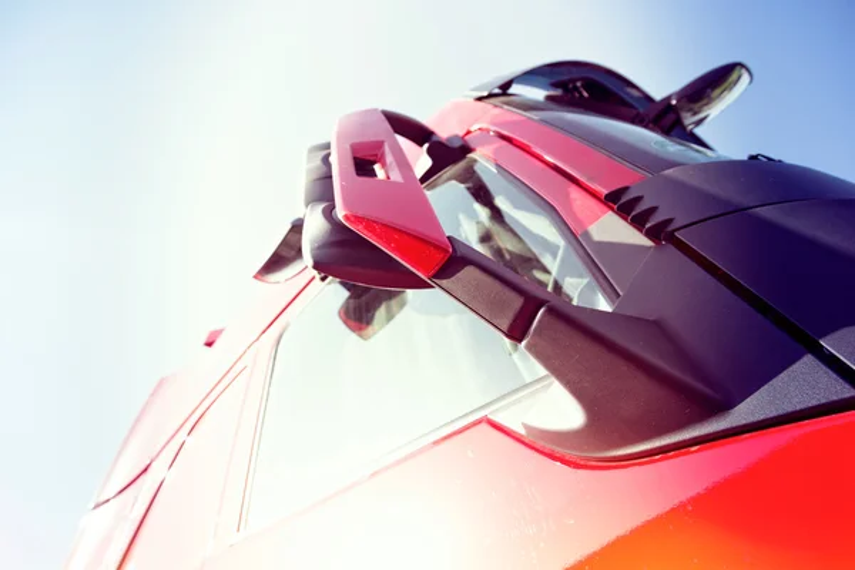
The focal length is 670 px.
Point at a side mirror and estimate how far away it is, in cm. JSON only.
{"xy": [493, 292], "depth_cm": 80.3}
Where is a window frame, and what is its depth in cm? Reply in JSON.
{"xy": [429, 435], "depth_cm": 104.0}
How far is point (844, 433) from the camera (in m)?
0.684
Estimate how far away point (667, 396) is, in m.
0.762
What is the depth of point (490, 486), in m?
0.878
